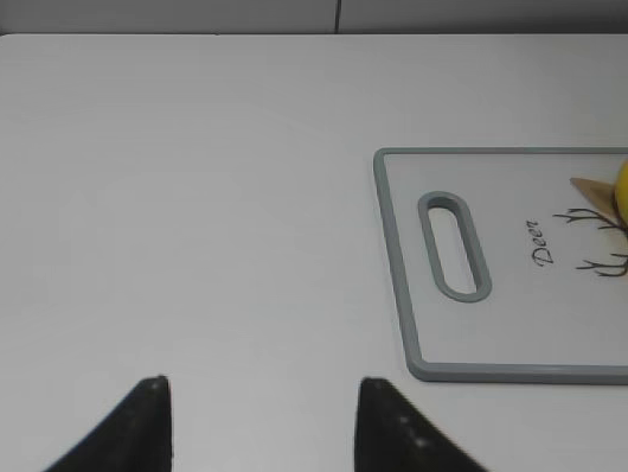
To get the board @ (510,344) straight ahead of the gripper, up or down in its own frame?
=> The gripper should go down.
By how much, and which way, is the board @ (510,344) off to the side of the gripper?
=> For the board: 6.6 inches right.
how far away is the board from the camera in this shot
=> It's roughly 15.3 inches from the lens.
